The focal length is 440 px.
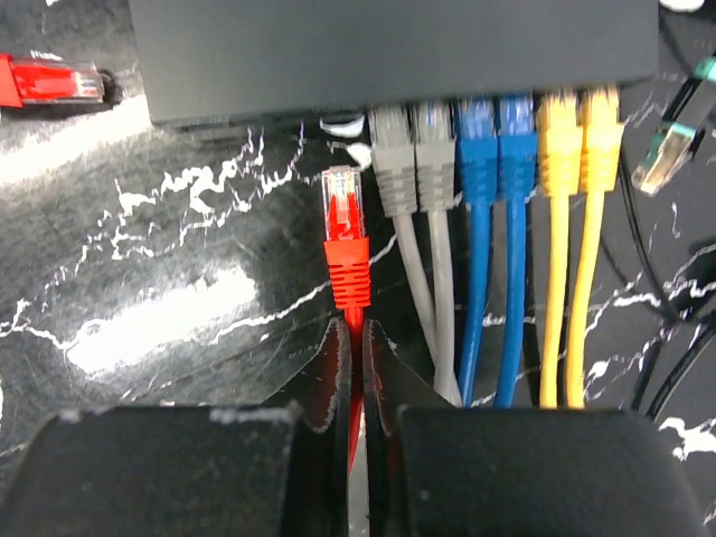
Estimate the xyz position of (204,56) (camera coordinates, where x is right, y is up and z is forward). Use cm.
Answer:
(-4.5, 6.1, 12.3)

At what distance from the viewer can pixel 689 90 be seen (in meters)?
0.143

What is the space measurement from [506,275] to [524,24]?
86 millimetres

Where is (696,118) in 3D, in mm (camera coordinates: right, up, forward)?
(110, 51, 143)

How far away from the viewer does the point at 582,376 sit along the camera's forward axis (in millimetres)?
173

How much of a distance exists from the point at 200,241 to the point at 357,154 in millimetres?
63

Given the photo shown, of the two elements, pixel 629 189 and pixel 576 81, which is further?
pixel 629 189

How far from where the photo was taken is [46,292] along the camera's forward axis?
0.150 meters

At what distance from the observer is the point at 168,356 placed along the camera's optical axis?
159 mm

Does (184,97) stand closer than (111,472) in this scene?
No

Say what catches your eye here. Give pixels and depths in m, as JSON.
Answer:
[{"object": "green-collared loose plug", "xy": [671, 134], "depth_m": 0.146}, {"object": "red plug", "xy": [345, 224], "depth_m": 0.133}]

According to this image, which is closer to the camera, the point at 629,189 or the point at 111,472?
the point at 111,472

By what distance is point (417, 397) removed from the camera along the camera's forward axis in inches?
3.23

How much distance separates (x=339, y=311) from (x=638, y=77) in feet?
0.417

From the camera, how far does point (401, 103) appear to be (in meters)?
0.135

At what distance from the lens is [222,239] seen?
0.155m

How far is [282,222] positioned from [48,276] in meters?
0.082

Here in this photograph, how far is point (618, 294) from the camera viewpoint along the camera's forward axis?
0.586 ft
